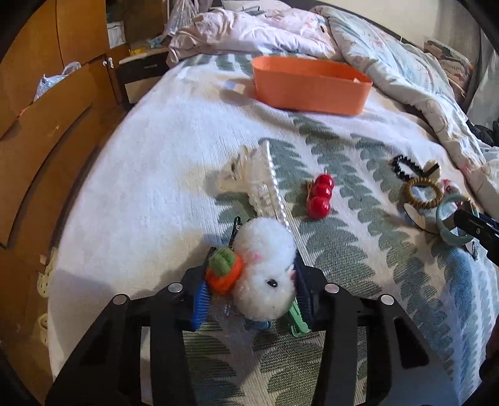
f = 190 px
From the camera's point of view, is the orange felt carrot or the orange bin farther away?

orange bin

